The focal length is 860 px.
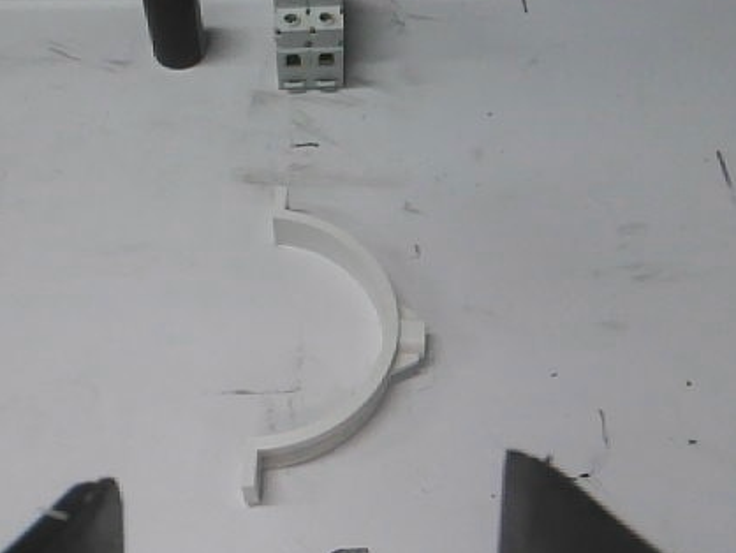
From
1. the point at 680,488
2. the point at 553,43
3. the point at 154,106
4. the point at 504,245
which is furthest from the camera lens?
the point at 553,43

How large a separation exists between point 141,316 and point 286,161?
4.49 inches

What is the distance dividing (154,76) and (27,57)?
0.251ft

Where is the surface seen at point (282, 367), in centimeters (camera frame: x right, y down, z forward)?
(-3.8, 4.0, 38.2)

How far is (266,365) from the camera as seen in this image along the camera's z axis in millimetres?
383

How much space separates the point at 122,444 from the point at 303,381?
0.082 meters

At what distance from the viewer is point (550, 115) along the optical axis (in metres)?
0.471

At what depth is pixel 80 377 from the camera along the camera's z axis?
376mm

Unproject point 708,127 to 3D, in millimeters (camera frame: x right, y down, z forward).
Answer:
(174, -76, 467)

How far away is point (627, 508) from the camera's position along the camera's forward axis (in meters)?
0.351

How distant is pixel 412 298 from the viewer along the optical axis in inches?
15.91

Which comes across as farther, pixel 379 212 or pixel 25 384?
pixel 379 212

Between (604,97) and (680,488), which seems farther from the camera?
(604,97)

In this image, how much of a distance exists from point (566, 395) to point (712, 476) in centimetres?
6.3

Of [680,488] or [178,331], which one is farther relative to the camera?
[178,331]

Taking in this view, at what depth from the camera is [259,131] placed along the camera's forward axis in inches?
18.14

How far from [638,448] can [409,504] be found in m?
0.097

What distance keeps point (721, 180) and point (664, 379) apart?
0.121 m

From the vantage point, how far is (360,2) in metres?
0.520

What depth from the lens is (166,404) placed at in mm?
370

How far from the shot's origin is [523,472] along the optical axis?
0.369ft

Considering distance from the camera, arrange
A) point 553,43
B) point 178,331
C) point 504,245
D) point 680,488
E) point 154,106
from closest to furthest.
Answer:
point 680,488 → point 178,331 → point 504,245 → point 154,106 → point 553,43

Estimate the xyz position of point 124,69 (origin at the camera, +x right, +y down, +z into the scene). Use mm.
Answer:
(-138, -117, 485)
